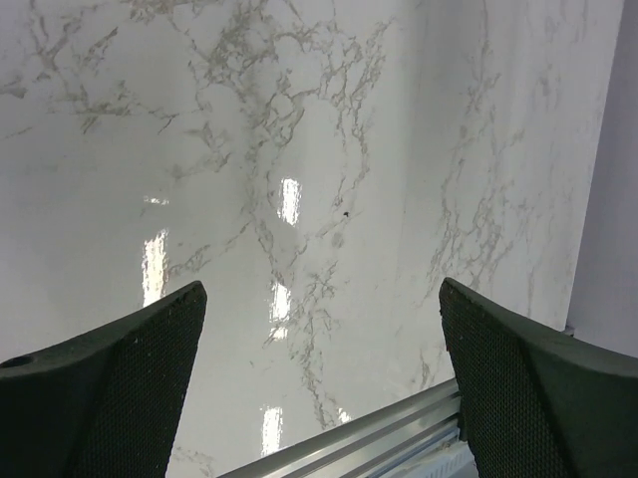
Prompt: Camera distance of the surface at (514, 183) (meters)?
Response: Looking through the camera, the surface at (514, 183) is about 0.491 meters away.

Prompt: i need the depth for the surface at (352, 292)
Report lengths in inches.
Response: The camera is separated from the surface at (352, 292) by 13.0 inches.

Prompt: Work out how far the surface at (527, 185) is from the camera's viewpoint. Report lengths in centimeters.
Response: The depth of the surface at (527, 185) is 51.6 centimeters.

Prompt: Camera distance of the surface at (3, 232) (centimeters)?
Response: The surface at (3, 232) is at a depth of 17.4 centimeters.

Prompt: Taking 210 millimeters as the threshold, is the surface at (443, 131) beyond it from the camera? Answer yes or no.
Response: yes

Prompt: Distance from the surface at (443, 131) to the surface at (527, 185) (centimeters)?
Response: The real-world distance between the surface at (527, 185) and the surface at (443, 131) is approximately 21.2 centimeters.

